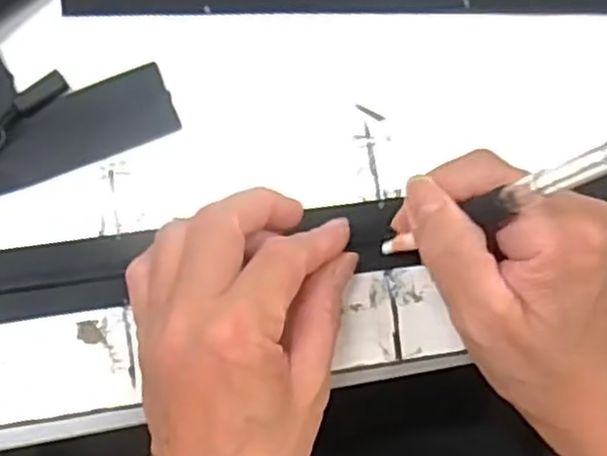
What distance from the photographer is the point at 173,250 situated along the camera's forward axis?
28.5 cm

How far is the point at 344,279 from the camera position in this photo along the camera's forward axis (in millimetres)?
310

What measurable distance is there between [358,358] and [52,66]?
0.597ft

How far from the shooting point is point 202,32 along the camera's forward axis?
1.101ft

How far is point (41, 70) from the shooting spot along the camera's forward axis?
1.071 feet

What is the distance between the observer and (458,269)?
258 millimetres

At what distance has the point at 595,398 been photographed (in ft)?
0.897

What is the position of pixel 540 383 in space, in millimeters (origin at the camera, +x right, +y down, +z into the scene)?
(88, 58, 267)

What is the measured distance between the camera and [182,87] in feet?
1.086

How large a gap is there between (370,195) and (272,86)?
65mm

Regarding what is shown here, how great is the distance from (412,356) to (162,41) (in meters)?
0.176

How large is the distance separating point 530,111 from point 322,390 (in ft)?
0.520

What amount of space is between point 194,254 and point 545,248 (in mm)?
127

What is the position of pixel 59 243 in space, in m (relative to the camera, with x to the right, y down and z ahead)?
(-0.104, 0.007, 0.317)

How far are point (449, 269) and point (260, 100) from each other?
124mm

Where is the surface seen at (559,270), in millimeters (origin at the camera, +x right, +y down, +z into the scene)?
(88, 15, 253)

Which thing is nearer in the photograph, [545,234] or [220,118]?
[545,234]

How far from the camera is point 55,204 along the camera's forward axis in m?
0.319

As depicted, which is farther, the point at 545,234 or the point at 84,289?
the point at 84,289

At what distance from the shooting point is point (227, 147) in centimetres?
32.8
